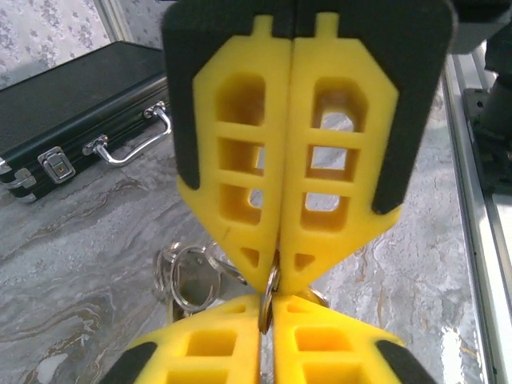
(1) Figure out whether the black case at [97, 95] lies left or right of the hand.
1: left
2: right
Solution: 1
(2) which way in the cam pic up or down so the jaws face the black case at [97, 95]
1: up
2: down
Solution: 1
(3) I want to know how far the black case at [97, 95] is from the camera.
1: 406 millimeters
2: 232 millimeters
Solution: 1
